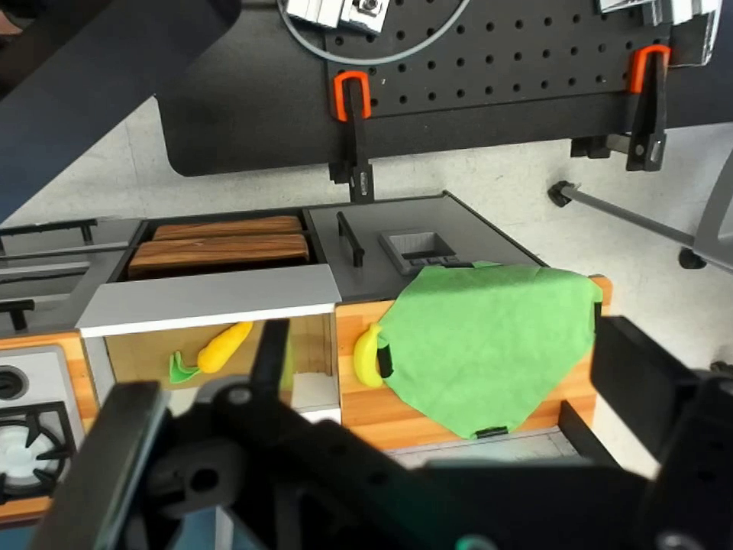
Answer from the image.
1. Point to the black table. (Use missing if it's out of view.)
(x=458, y=144)
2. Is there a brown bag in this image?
no
